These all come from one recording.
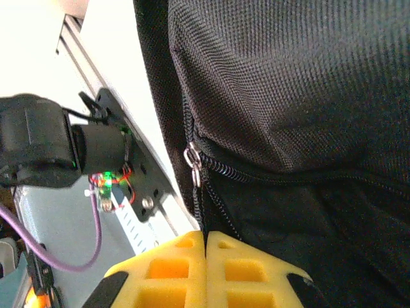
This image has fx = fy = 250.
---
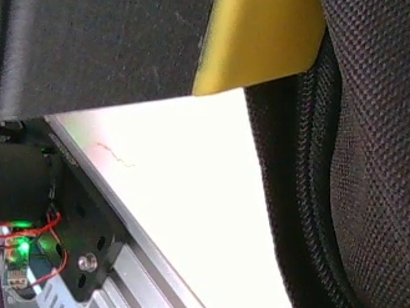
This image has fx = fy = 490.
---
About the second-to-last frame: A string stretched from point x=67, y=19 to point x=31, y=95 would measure 0.31 m.
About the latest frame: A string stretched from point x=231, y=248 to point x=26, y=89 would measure 0.19 m.
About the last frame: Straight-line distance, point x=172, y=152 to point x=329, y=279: 0.22 m.
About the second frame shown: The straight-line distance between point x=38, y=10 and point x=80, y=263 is 0.29 m.
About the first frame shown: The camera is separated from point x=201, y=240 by 0.08 m.
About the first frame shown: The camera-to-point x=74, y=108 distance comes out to 0.45 m.
